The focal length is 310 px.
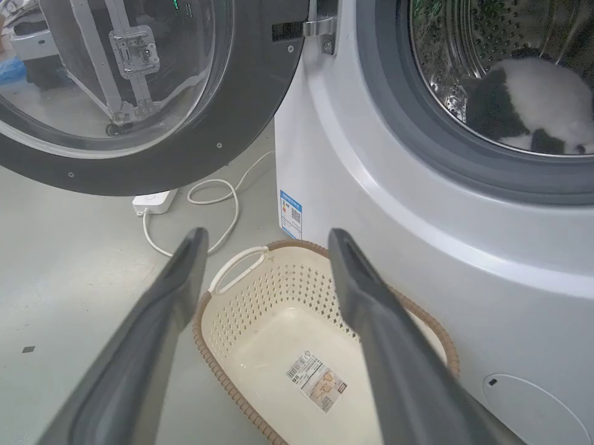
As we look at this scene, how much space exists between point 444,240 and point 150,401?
37.7 cm

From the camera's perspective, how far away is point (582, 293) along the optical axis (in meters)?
0.28

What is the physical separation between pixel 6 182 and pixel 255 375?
1100 mm

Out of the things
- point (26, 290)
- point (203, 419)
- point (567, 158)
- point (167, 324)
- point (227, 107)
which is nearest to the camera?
point (167, 324)

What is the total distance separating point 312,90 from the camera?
0.42 meters

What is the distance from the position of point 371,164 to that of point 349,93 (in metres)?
0.10

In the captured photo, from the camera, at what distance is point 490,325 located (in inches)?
14.45

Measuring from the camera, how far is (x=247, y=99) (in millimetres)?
379

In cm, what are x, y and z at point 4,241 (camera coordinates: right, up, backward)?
(-77.9, -5.1, -69.9)

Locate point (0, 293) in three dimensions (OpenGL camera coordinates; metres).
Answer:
(-0.658, -0.160, -0.580)

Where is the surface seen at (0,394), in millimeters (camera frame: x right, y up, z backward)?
(-497, -293, -433)

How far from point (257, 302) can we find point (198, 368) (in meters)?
0.14

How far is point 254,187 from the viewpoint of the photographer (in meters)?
0.86

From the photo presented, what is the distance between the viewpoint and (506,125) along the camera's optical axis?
44.8 centimetres

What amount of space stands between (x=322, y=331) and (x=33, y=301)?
60.4cm

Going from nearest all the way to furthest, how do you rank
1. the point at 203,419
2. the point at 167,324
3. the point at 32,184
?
the point at 167,324 < the point at 203,419 < the point at 32,184

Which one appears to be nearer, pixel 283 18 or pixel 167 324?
pixel 167 324

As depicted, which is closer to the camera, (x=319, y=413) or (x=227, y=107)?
(x=227, y=107)

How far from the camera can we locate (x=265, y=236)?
0.71 metres

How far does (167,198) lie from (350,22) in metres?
0.62

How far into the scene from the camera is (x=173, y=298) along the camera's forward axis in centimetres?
7.6

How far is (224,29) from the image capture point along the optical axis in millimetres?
316

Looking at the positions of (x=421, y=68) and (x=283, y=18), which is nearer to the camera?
(x=283, y=18)
